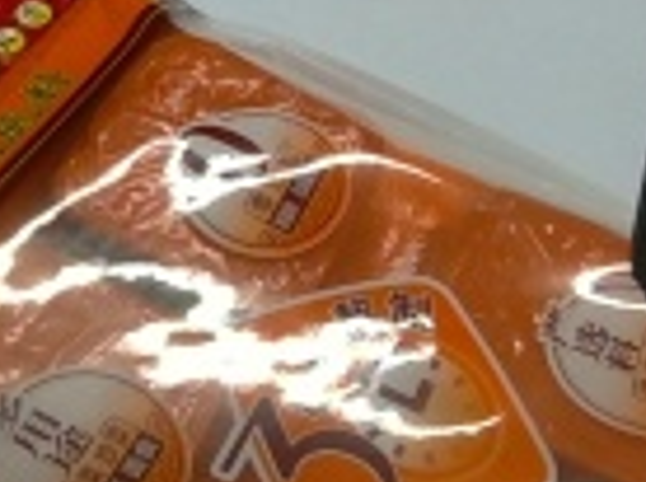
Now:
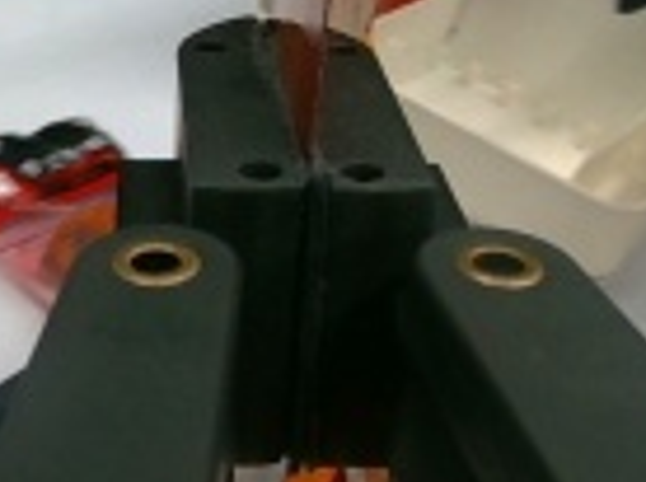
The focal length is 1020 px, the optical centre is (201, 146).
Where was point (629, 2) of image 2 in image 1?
out of view
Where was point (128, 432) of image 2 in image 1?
on the gripper
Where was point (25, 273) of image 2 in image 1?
out of view
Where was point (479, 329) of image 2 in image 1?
on the gripper
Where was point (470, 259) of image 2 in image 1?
on the gripper
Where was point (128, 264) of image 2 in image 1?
on the gripper
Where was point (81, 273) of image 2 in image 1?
on the gripper
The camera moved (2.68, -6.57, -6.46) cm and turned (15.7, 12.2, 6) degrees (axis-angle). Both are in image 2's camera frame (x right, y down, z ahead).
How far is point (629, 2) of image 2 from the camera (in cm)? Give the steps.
Same point in image 1: out of view, so can't triangulate
Estimated depth ≈ 39.1 cm
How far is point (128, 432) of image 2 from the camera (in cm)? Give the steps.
Same point in image 1: it moves with the camera, so can't triangulate
Estimated depth ≈ 6.0 cm
